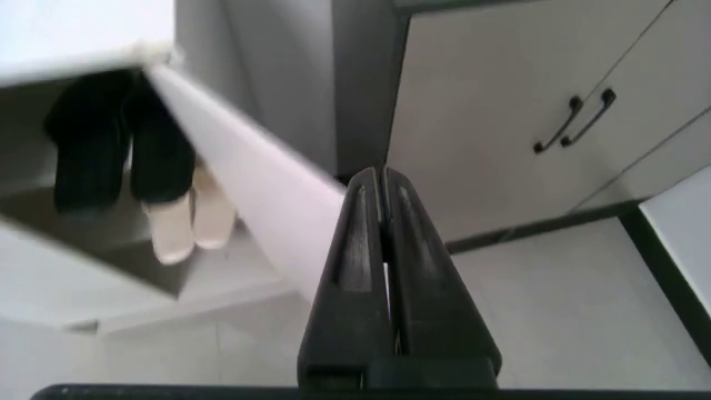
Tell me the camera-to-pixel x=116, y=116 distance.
Approximately 47.8 cm.
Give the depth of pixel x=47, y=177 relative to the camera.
Approximately 48.4 cm.
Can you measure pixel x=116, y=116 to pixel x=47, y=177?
Approximately 12.8 cm.
